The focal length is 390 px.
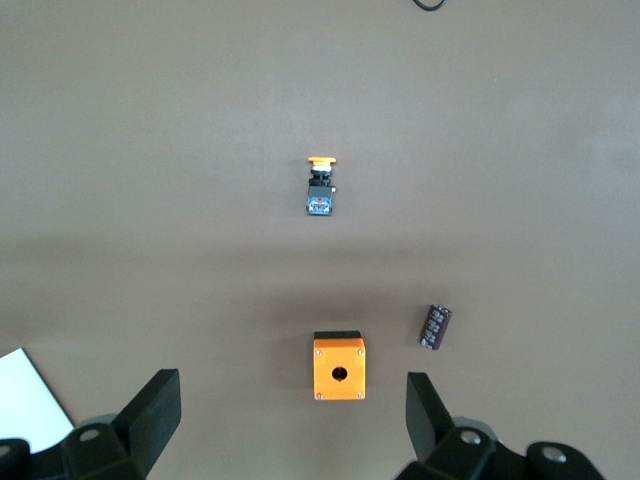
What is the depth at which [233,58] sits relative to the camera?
0.53m

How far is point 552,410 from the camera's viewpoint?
0.62 meters

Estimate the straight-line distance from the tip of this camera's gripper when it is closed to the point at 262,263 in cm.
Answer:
42.2

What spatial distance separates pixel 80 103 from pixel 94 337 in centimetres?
34.7

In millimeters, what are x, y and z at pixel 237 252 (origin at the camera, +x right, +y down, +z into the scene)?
(-126, 16, 575)

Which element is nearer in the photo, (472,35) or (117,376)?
(472,35)

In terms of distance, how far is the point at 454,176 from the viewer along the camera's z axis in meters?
0.56

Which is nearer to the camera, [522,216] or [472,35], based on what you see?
[472,35]

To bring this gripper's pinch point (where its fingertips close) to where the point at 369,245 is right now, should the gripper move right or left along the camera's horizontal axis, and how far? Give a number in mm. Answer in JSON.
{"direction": "right", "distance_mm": 80}

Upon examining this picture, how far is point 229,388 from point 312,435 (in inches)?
6.06

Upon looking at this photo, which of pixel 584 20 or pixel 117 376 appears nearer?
pixel 584 20

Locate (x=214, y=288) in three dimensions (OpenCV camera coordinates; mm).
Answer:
(-163, 71, 583)

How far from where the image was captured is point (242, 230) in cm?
57.0

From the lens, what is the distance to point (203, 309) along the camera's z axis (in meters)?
0.59

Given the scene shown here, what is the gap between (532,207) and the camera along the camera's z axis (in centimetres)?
56.8

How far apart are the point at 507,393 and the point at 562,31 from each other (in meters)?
0.54

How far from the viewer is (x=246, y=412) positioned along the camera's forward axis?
0.61 m

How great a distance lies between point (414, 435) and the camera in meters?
0.13

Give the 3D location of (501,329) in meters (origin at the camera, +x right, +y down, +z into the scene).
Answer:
(0.277, 0.136, 0.596)

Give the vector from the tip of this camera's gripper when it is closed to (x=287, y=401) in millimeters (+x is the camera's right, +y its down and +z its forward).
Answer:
(-45, 194, 447)

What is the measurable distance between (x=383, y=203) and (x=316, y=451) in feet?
1.35

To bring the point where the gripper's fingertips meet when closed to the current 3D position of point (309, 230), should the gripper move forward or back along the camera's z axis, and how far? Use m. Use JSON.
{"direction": "forward", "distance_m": 0.407}

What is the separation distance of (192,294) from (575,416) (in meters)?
0.64

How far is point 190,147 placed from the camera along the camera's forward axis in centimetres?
55.1

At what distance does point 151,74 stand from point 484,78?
466mm
